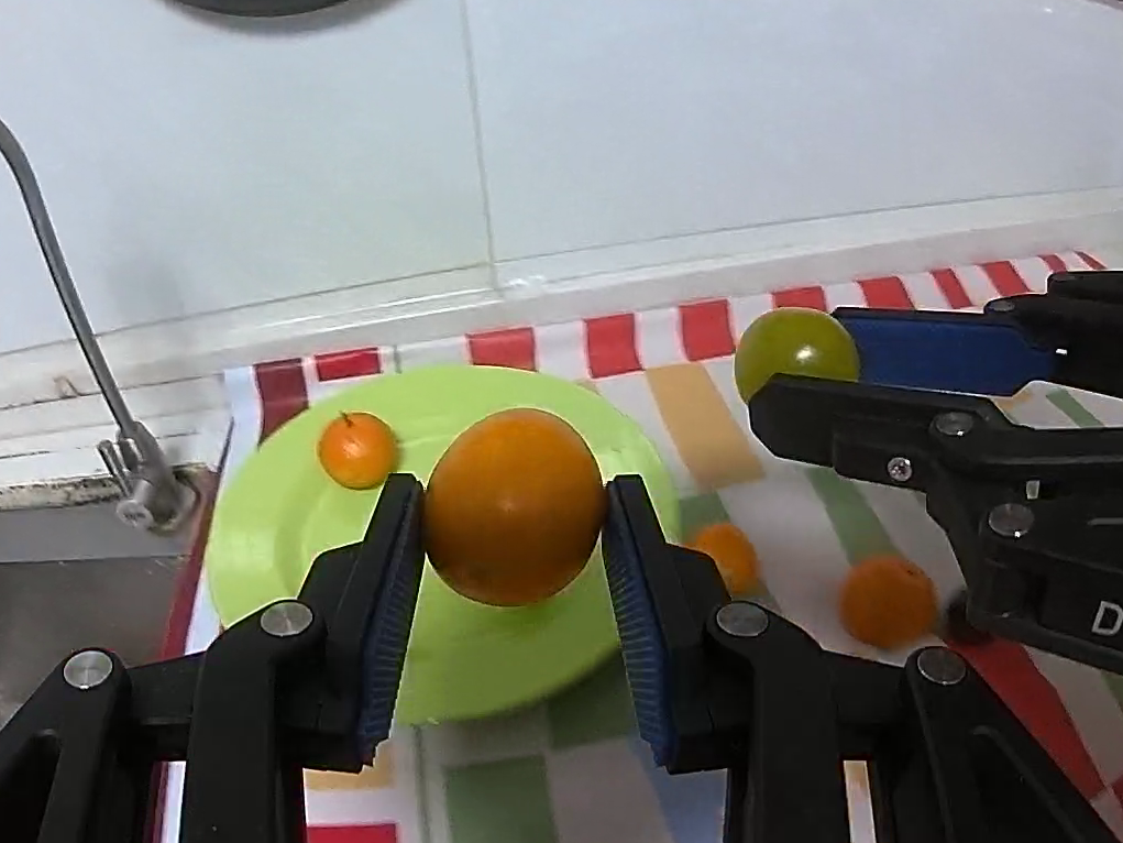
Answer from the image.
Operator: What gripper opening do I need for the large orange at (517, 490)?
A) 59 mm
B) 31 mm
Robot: B
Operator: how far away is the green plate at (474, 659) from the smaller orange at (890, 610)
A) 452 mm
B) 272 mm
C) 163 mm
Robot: C
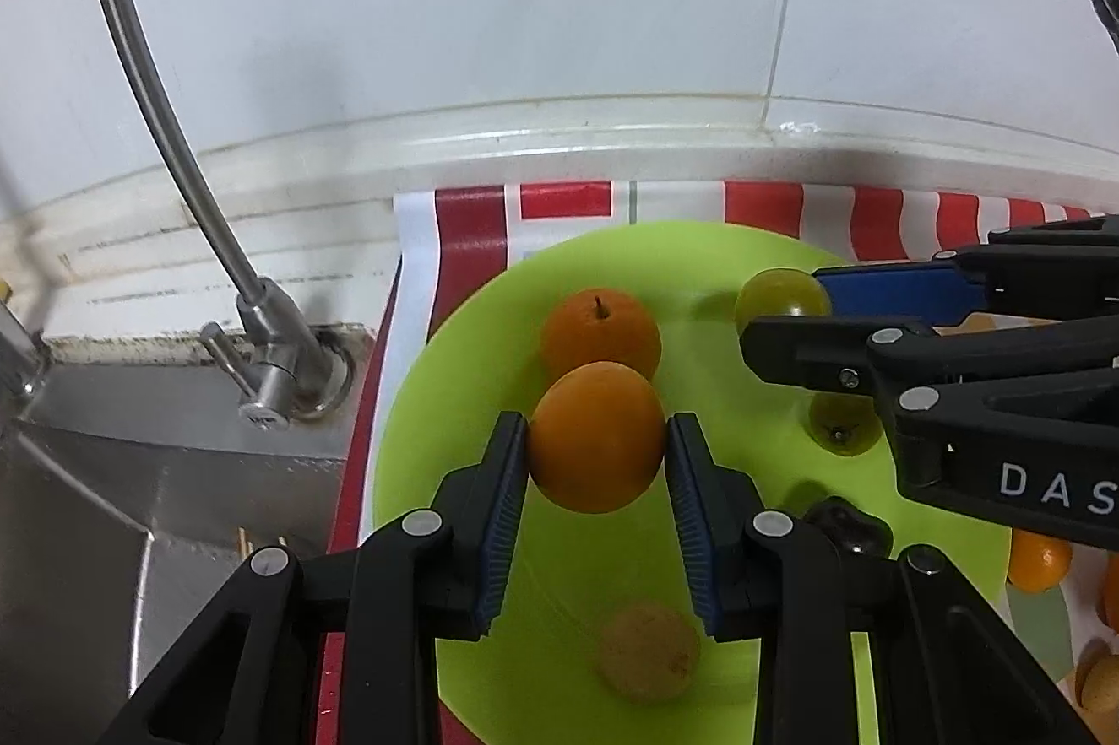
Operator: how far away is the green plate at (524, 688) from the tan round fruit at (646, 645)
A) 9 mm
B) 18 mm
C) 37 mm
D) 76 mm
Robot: C
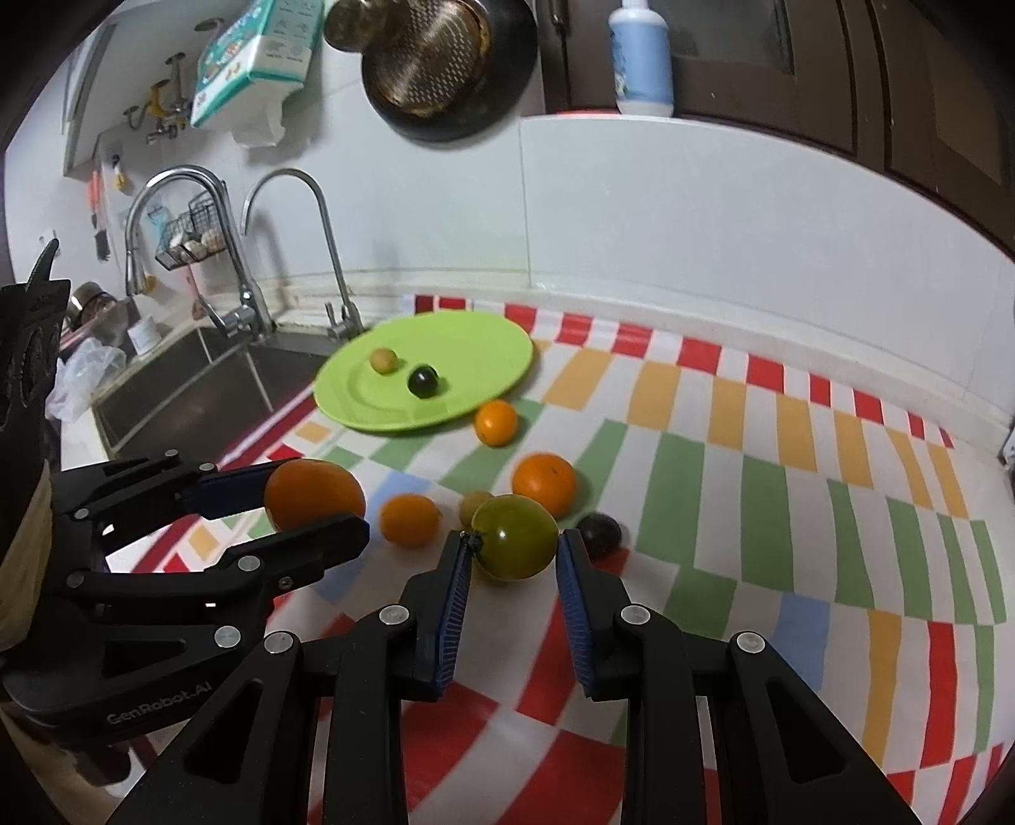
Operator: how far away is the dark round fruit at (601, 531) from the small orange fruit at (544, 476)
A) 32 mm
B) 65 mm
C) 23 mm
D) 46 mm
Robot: D
